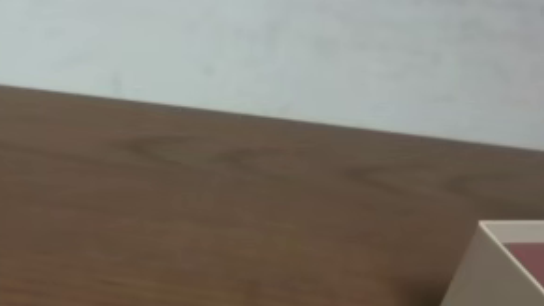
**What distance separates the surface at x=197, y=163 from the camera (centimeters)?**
Roughly 51.8 centimeters from the viewpoint.

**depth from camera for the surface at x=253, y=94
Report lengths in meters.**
I'd estimate 0.625 meters.

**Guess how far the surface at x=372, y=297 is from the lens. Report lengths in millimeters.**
I'd estimate 401 millimeters.

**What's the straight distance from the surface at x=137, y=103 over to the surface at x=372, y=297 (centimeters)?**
Roughly 32.3 centimeters.

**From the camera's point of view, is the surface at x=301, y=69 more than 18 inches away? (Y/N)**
Y

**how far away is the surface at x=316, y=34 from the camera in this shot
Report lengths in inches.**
About 23.8 inches.

